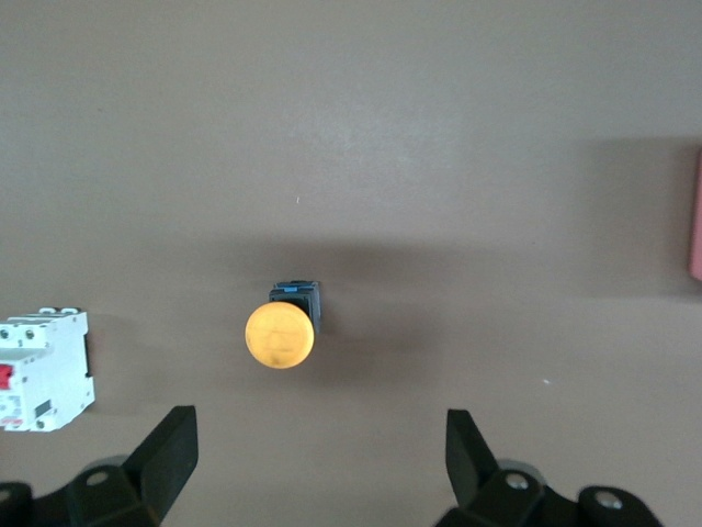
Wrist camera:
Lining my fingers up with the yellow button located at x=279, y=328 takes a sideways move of 3 centimeters left.
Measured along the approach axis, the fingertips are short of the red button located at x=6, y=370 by 9 centimeters.
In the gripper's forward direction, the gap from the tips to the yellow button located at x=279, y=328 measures 8 centimeters.
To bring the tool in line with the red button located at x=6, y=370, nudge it left.
